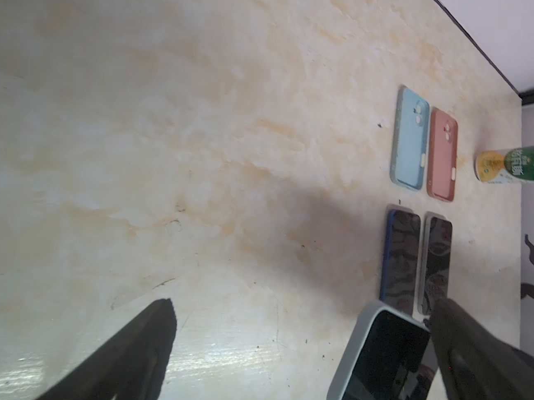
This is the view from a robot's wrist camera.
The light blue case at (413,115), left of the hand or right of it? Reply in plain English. With the gripper as reference, the light blue case at (413,115) sits to the right.
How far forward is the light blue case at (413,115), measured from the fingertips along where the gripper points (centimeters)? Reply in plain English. To be level with the light blue case at (413,115), the gripper must still advance 38.4cm.
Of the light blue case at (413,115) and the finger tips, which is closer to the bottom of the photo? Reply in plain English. The finger tips are nearer the bottom of the photo than the light blue case at (413,115).
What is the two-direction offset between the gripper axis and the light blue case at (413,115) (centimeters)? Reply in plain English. The in-plane displacement from the gripper axis to the light blue case at (413,115) amounts to 19.1cm to the right and 5.8cm down.
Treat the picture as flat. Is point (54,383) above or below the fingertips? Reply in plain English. In the picture, point (54,383) is below the fingertips.
